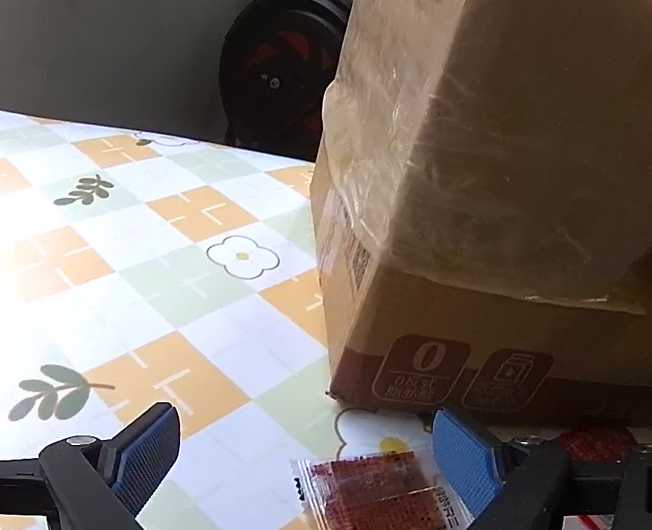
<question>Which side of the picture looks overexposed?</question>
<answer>The left side</answer>
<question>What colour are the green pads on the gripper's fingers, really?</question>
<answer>Blue</answer>
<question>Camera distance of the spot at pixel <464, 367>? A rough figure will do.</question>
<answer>I'd say 0.23 meters.</answer>
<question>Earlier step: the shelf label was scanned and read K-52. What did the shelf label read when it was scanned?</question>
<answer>K-52</answer>
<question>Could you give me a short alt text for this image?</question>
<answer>A robot gripper reaches toward a small clear packet beside a cardboard box on a patterned tablecloth.</answer>
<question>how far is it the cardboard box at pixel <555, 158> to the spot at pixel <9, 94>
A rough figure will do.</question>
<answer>Roughly 1.11 meters.</answer>
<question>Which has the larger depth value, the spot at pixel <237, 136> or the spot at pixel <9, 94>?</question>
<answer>The spot at pixel <237, 136> is more distant.</answer>
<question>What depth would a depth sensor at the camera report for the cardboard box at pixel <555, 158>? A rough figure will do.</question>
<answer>About 0.17 meters.</answer>
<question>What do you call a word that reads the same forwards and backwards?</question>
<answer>A palindrome</answer>
